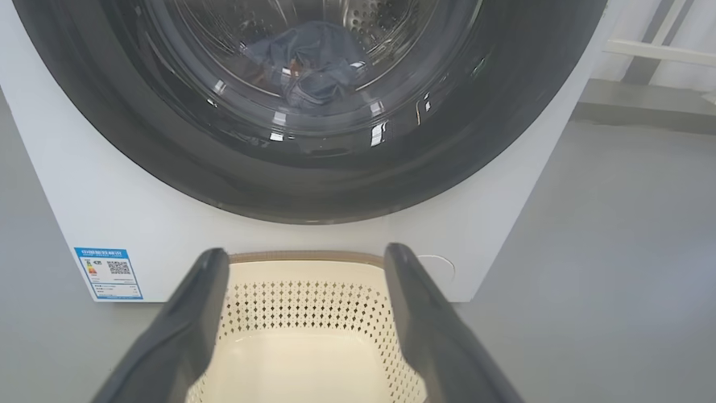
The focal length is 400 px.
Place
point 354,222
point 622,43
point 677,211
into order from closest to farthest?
point 354,222 → point 677,211 → point 622,43

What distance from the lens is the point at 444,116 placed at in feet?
1.234

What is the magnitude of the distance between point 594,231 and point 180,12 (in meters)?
0.861

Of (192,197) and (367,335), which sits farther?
(367,335)

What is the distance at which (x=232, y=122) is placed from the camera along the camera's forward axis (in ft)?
1.218

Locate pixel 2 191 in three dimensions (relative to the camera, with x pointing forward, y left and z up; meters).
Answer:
(0.642, 0.660, 0.017)

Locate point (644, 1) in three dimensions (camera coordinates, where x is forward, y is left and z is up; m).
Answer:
(1.251, -0.902, 0.631)

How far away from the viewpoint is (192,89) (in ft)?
1.144

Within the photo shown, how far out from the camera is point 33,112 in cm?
33.6

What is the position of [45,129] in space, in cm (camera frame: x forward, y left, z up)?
(34.8, 31.0, 7.1)

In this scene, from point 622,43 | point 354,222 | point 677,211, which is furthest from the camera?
point 622,43

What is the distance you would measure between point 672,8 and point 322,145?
1.417 meters

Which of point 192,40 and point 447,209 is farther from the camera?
point 447,209

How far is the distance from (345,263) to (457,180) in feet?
0.607

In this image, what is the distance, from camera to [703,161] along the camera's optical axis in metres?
1.172

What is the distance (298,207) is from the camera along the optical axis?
0.409m

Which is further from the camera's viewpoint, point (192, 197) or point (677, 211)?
point (677, 211)

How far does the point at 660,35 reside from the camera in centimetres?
130.0

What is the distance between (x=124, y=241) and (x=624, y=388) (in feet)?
2.270

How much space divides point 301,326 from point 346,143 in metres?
0.292

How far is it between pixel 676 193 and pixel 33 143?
4.258ft

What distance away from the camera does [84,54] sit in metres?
0.290

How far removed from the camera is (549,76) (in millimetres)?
349
